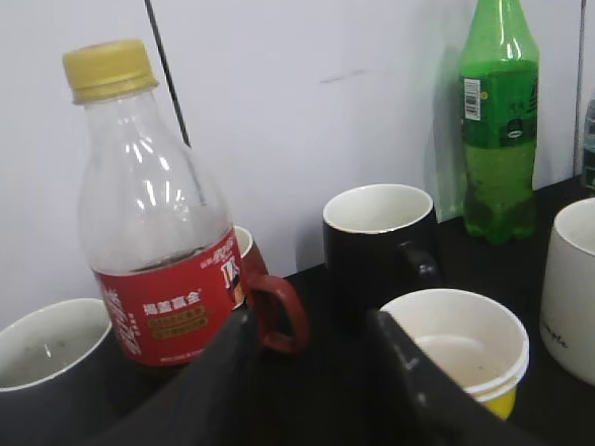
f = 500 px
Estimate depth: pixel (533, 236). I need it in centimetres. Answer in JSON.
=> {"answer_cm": 44.0}
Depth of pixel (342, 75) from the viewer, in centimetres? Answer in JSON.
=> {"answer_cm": 41.3}
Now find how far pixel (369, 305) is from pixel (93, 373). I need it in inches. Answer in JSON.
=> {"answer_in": 7.0}
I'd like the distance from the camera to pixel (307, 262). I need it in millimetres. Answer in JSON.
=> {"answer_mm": 461}
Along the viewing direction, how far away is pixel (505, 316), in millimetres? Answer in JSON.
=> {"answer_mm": 237}
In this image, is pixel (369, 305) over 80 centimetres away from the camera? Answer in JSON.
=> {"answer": false}
